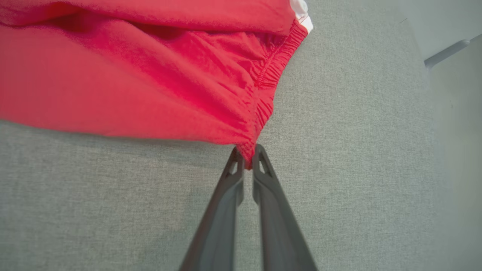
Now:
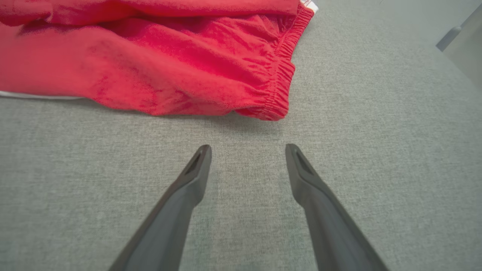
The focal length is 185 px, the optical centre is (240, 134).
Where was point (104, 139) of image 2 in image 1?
[91, 202]
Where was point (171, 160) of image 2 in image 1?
[157, 227]
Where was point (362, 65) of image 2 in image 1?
[351, 126]
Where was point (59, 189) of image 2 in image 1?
[54, 248]
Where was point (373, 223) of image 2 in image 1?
out of view
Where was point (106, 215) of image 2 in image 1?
out of view
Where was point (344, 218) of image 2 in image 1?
on the gripper
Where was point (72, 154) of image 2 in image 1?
[61, 216]
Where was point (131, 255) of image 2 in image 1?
on the gripper
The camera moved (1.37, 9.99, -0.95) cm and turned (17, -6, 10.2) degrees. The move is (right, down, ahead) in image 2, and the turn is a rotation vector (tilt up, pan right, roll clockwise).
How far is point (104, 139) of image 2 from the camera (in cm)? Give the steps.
In image 1: (91, 202)
Lens distortion: small
With the camera's turn undone = (91, 202) rotated by (-17, 6, -10.2) degrees = (117, 294)
Shift in y = 294 - 139 = 155 px
Pixels from centre = 294 - 134 = 160 px
Depth = (focal length * move down - pixels from centre * move ahead) / shift = (185 * 9.99 - 160 * (-0.95)) / 155 = (1848.15 - (-152)) / 155 = 2000.15 / 155 = 12.9 cm
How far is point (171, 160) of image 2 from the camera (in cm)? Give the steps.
In image 1: (157, 227)
Lens distortion: small
With the camera's turn undone = (157, 227) rotated by (-17, 6, -10.2) degrees = (189, 320)
Shift in y = 320 - 160 = 160 px
Pixels from centre = 320 - 134 = 186 px
Depth = (focal length * move down - pixels from centre * move ahead) / shift = (185 * 9.99 - 186 * (-0.95)) / 160 = (1848.15 - (-176.7)) / 160 = 2024.85 / 160 = 12.7 cm
